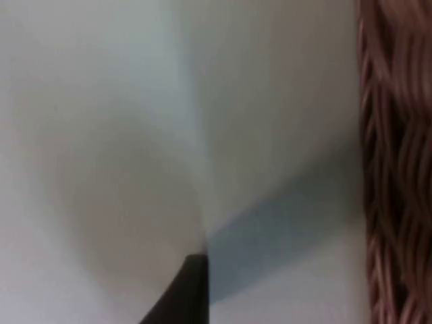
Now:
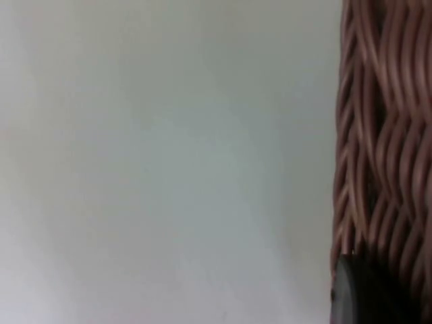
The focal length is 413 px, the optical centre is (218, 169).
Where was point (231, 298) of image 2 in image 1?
out of view
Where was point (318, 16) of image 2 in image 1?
out of view
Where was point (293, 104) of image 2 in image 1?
out of view
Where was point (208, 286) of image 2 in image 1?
out of view
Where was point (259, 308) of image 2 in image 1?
out of view
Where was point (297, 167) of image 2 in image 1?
out of view
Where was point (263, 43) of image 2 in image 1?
out of view
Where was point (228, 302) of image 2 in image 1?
out of view
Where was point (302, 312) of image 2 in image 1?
out of view
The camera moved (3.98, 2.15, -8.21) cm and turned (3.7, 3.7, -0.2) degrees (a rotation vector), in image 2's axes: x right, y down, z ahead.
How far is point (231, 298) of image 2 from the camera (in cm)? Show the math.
Same point in image 1: out of view, so can't triangulate
Estimated depth ≈ 23.7 cm
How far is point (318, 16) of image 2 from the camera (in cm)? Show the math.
Same point in image 1: out of view, so can't triangulate
Estimated depth ≈ 23.0 cm
